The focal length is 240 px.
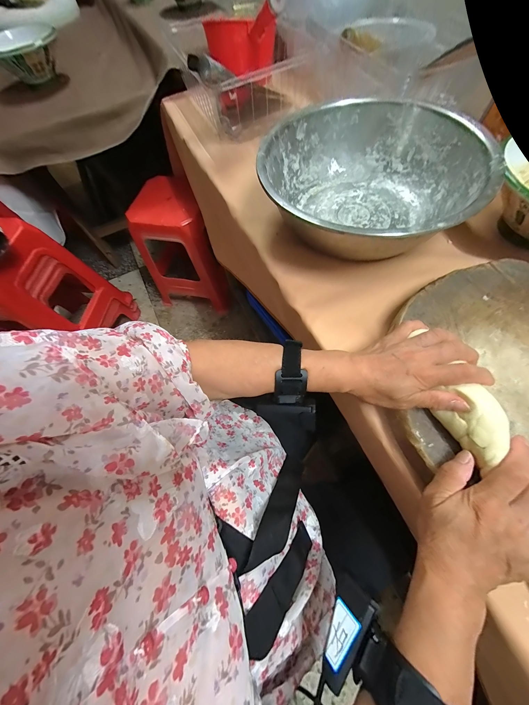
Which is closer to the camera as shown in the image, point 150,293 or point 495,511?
point 495,511

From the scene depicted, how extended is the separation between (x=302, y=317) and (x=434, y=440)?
22.7cm

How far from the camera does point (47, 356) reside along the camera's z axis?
0.117 meters

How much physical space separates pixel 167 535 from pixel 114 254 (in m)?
1.717

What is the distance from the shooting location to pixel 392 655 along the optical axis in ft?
0.631

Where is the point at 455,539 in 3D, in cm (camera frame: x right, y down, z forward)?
(16.6, 16.3, 20.4)

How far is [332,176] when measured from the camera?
494 millimetres

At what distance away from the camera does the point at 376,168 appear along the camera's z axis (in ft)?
1.577

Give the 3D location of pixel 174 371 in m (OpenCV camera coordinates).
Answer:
(-0.082, 0.017, 0.214)

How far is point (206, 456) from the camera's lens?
0.273 m

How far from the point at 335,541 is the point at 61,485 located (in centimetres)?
40.3

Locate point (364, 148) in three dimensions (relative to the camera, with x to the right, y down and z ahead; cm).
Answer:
(20.0, -40.7, 47.0)

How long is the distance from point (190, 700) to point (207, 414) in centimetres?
17.9

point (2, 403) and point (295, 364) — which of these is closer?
point (2, 403)

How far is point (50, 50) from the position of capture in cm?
70.0

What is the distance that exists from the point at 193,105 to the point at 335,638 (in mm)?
1023

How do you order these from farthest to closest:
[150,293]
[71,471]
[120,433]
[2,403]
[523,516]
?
[150,293] → [523,516] → [120,433] → [71,471] → [2,403]

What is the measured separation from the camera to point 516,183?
0.311 metres

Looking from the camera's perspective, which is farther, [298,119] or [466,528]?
[298,119]

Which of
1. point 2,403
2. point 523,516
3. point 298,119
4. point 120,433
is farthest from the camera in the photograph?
point 298,119

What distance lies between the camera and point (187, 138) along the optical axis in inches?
23.74

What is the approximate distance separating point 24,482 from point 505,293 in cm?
50.9

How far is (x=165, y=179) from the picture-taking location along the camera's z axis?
943 mm
